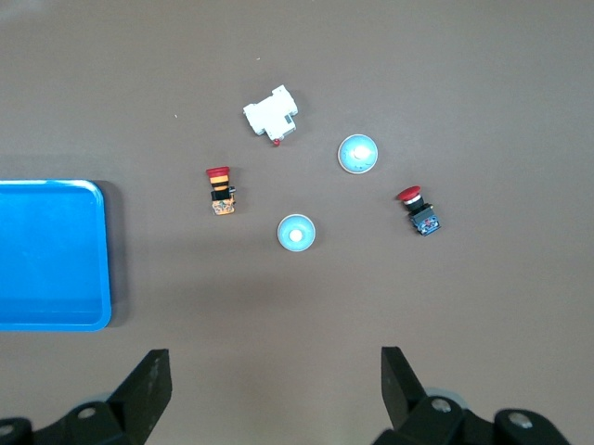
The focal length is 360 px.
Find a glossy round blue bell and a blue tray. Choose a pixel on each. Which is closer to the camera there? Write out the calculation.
Glossy round blue bell: pixel (357, 152), depth ~ 56.0 cm
Blue tray: pixel (54, 273), depth ~ 63.8 cm
Depths: 56.0 < 63.8
Closer to the camera: glossy round blue bell
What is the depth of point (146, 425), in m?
0.125
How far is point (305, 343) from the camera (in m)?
0.641
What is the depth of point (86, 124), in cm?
60.7
